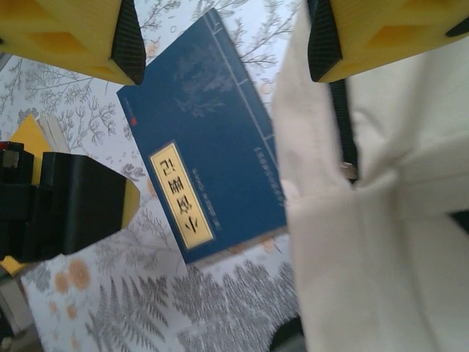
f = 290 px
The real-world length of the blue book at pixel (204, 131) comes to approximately 18 cm.
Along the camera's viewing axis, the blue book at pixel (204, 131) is 24 cm out.
